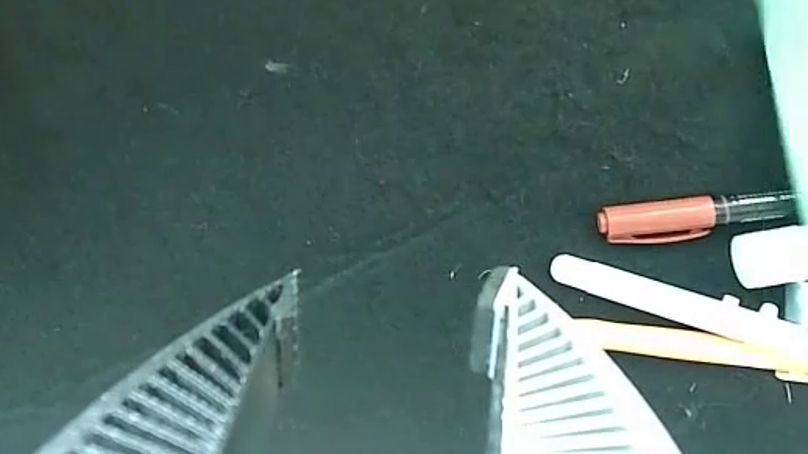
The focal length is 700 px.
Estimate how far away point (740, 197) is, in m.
0.279
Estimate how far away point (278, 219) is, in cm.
31.7
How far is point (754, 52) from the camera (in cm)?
28.2
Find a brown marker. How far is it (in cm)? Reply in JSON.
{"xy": [662, 219], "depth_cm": 28.0}
